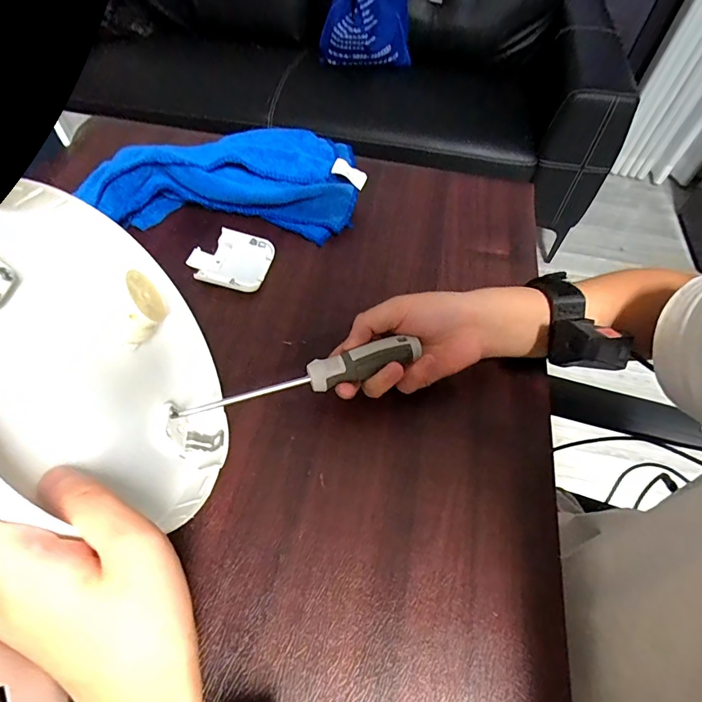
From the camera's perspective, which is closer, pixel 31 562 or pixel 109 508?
pixel 31 562

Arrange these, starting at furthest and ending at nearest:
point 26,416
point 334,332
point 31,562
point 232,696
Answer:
point 334,332
point 232,696
point 26,416
point 31,562

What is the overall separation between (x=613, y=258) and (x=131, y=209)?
1.702m

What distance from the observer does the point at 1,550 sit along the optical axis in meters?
0.157

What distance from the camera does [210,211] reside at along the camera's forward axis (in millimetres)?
480

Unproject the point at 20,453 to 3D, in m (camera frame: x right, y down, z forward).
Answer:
(-0.149, 0.046, 0.191)

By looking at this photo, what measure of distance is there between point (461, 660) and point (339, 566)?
3.57 inches

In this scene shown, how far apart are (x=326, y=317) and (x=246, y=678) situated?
276mm

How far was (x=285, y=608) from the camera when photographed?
26.9 centimetres

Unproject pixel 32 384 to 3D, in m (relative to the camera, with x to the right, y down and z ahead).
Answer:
(-0.162, 0.017, 0.215)

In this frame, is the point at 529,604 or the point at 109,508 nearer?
the point at 109,508

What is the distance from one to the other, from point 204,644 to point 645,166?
251.3 cm

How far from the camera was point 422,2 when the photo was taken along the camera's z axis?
1392 mm

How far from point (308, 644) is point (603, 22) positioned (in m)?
1.768

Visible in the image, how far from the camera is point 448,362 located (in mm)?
326

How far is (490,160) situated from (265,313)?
110.8 cm

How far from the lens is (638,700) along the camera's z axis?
0.248 m

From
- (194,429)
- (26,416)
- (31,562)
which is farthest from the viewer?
(194,429)

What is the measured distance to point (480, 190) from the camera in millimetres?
524

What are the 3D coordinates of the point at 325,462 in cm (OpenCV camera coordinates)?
(-1.9, 8.4, 32.1)

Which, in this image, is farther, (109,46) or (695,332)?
(109,46)

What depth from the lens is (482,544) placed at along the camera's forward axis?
0.963ft

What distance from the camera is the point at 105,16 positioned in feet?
4.869
